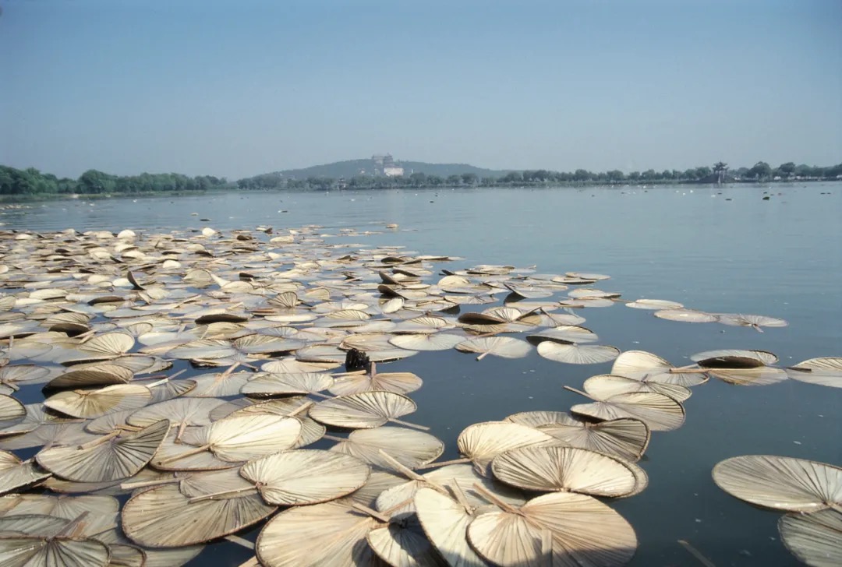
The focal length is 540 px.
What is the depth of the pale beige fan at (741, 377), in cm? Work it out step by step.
Opposite edges: (710, 376), (786, 373)
Physical size ≈ 34.0 cm
Apparent size = √((786 - 710)² + (376 - 373)²) = 76 px
Depth = focal length × physical size / apparent size = 540 × 34.0 / 76 = 241.6 cm
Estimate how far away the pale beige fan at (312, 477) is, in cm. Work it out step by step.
Opposite edges: (243, 478), (370, 468)
Physical size ≈ 37.2 cm
Apparent size = √((370 - 243)² + (478 - 468)²) = 127 px
Depth = focal length × physical size / apparent size = 540 × 37.2 / 127 = 158.2 cm
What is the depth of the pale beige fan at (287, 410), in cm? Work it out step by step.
Opposite edges: (231, 415), (326, 431)
Physical size ≈ 37.5 cm
Apparent size = √((326 - 231)² + (431 - 415)²) = 96 px
Depth = focal length × physical size / apparent size = 540 × 37.5 / 96 = 210.9 cm
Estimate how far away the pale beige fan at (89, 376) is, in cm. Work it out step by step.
Opposite edges: (47, 383), (133, 376)
Physical size ≈ 37.9 cm
Apparent size = √((133 - 47)² + (383 - 376)²) = 86 px
Depth = focal length × physical size / apparent size = 540 × 37.9 / 86 = 238.0 cm
